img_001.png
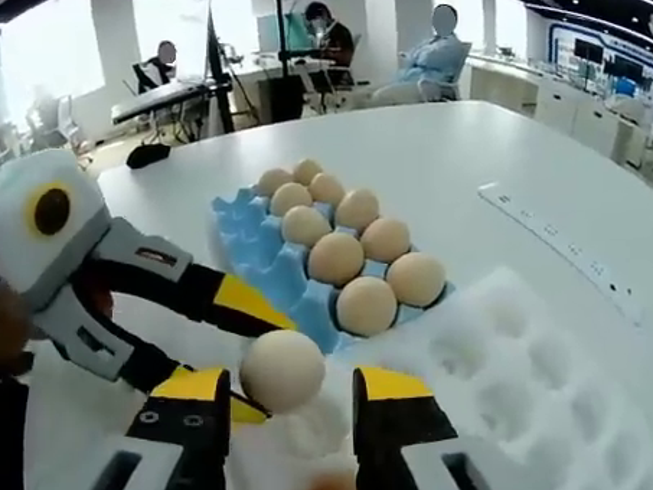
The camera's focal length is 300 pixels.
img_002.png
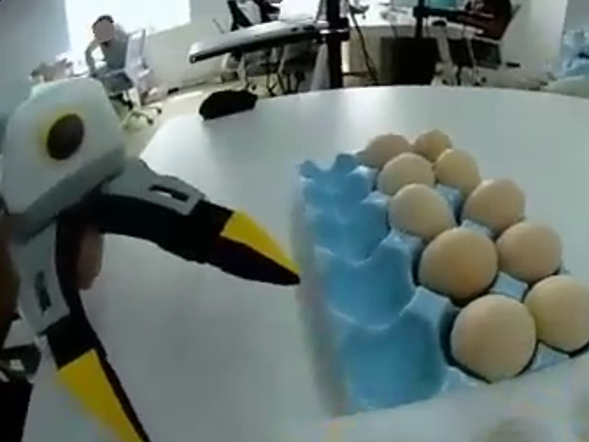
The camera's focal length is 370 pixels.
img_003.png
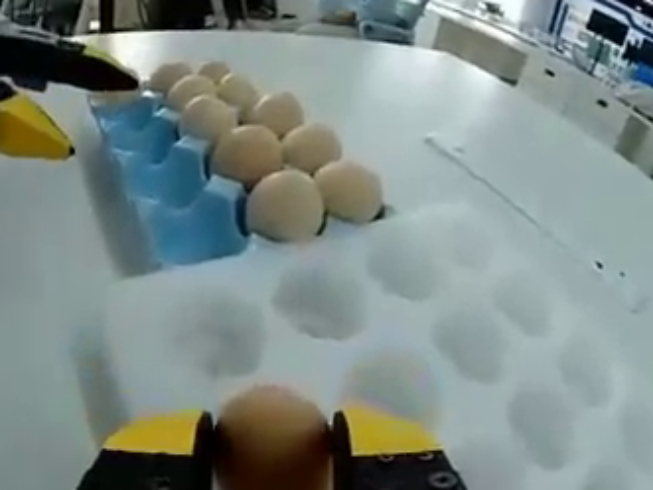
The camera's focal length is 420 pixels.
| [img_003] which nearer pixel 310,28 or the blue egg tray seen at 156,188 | The blue egg tray seen at 156,188 |
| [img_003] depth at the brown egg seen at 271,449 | 10.1 cm |
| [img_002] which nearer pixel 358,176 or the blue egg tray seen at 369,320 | The blue egg tray seen at 369,320 |
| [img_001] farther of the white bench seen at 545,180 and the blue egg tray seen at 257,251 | The white bench |
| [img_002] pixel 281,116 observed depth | 55.7 cm |
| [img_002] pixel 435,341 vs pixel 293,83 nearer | Pixel 435,341 |
